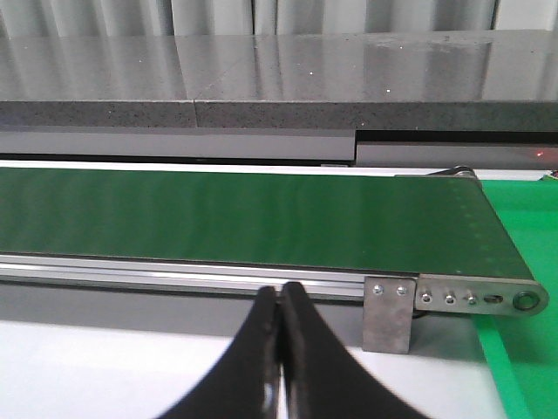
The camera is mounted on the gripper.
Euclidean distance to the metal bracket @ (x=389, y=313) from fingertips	203 mm
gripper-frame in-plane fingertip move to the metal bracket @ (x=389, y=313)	74 mm right; 108 mm down
